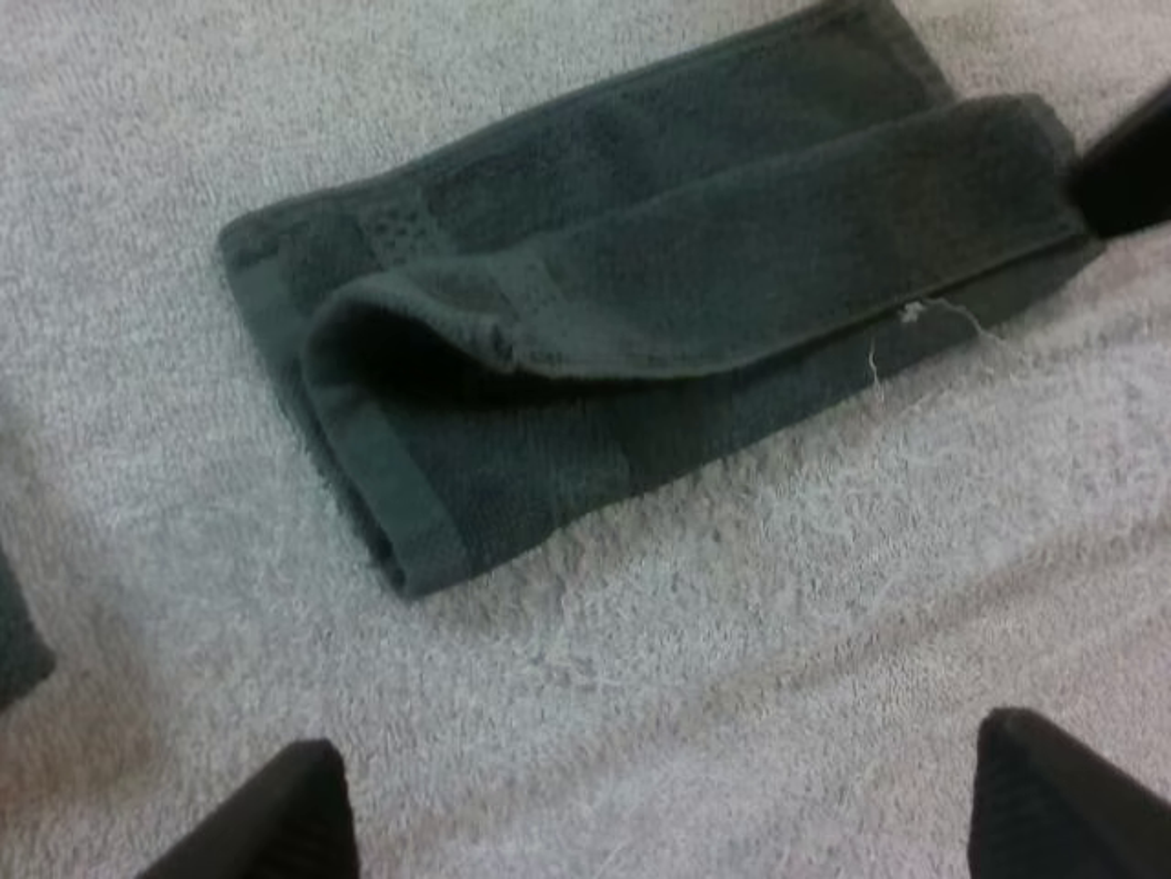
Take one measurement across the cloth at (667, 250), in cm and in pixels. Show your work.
True size ≈ 13.4 cm
Edges: (593, 89), (755, 440)
Apparent size = sqrt((755 - 593)^2 + (440 - 89)^2) = 387 px
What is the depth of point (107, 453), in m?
0.30
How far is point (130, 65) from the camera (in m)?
0.34
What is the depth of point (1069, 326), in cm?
41.5
